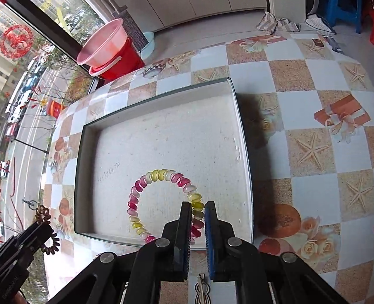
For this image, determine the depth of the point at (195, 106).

271 mm.

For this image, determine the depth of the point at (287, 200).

185 mm.

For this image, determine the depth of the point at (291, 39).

244 mm.

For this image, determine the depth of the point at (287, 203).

184 mm.

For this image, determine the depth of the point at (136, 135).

297 mm.

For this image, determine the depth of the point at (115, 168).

293 mm.

